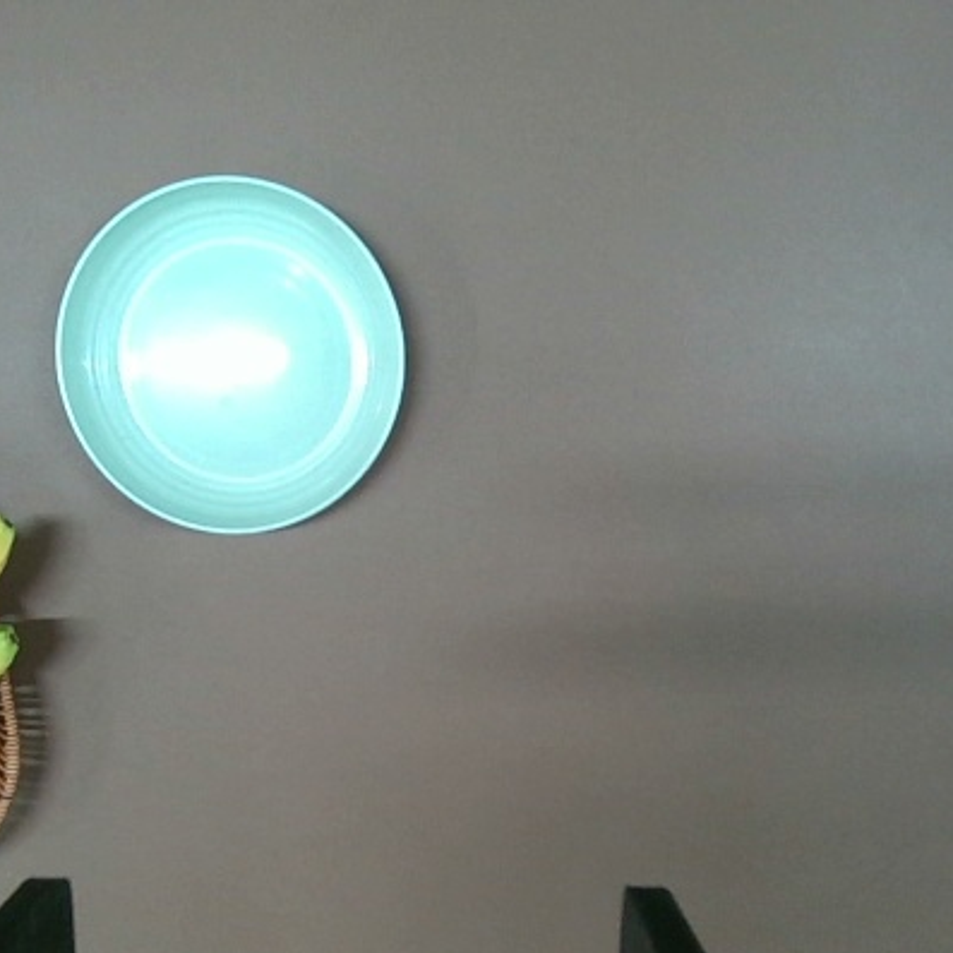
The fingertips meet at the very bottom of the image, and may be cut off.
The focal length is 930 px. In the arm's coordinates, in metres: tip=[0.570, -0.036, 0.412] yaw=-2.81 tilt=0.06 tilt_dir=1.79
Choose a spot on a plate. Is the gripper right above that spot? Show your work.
Plate: at (226, 337)
Where the gripper would land: (396, 589)
Error right in the picture ≈ -0.096 m
Error up in the picture ≈ 0.152 m
Picture right, in the arm's axes = (cos(yaw), sin(yaw)) = (cos(-2.81), sin(-2.81)) = (-0.946, -0.326)
Picture up, in the arm's axes = (-sin(yaw), cos(yaw)) = (0.326, -0.946)
Move = error right · picture right + error up · picture up = -0.096 · (-0.946, -0.326) + 0.152 · (0.326, -0.946) = (0.140, -0.112) m
Target = tip + move = (0.570, -0.036) + (0.140, -0.112) = (0.710, -0.148) m
Distance to move = √(0.140² + (-0.112)²) = 0.179 m
Lined up (within 0.02 m)? 0.179 ≥ 0.02, so no
